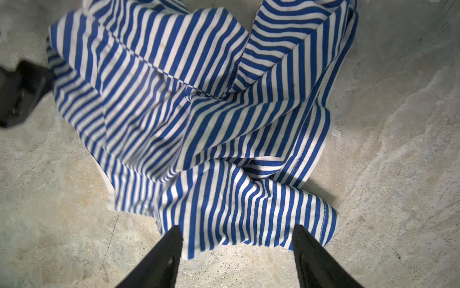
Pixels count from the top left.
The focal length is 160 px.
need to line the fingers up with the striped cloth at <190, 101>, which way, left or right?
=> left
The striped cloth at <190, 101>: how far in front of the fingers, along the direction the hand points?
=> 10.7 cm
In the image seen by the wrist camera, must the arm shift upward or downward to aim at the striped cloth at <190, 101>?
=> up
